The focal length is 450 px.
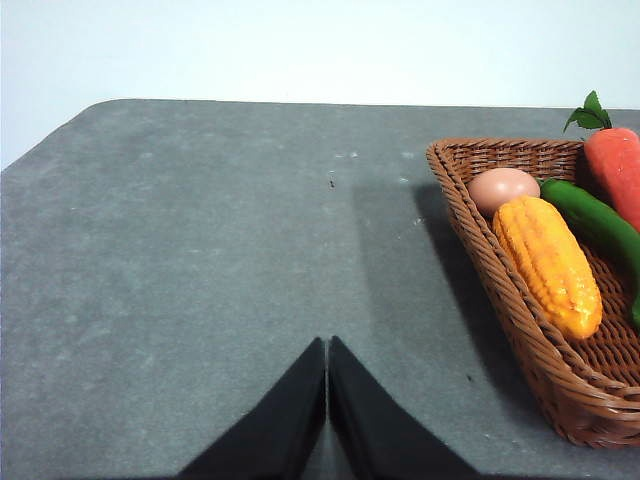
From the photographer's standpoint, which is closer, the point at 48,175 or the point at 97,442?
the point at 97,442

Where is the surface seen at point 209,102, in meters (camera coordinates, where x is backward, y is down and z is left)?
(-0.713, -0.216, 0.185)

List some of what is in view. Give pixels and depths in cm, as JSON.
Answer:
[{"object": "green pepper", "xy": [596, 222], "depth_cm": 35.4}, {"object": "orange-yellow corn", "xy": [549, 263], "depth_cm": 27.2}, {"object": "pinkish egg", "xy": [502, 188], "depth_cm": 38.3}, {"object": "brown wicker basket", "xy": [519, 329], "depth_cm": 21.9}]

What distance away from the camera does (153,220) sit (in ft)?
1.344

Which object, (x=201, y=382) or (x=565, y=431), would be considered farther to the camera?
(x=201, y=382)

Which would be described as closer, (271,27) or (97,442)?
(97,442)

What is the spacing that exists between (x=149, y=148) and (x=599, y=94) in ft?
2.236

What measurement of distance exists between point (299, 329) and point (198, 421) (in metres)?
0.085

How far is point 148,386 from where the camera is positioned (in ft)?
0.848

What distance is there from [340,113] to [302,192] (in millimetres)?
267

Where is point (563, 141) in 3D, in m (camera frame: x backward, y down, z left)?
(-0.423, -0.092, -0.218)

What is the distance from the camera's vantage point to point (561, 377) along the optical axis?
191mm

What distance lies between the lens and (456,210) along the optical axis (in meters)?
0.316

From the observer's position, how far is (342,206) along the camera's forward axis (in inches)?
17.39

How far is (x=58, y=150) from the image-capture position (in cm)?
53.5

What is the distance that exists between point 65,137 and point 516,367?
0.575 m

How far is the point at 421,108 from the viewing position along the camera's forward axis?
2.348ft

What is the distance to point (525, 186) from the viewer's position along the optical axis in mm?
383
